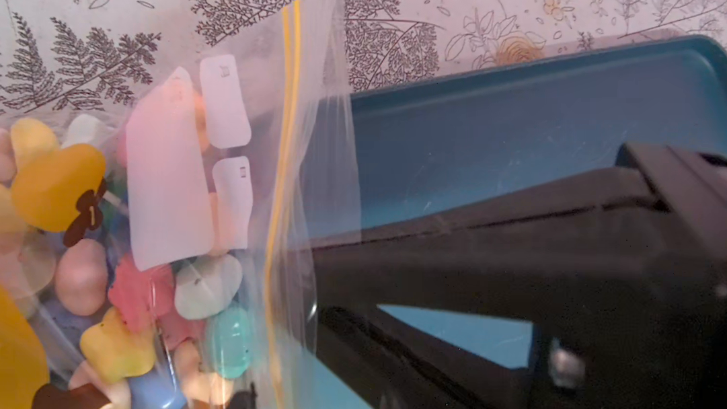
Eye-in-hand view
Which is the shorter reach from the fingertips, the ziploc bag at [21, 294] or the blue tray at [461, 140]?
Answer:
the ziploc bag
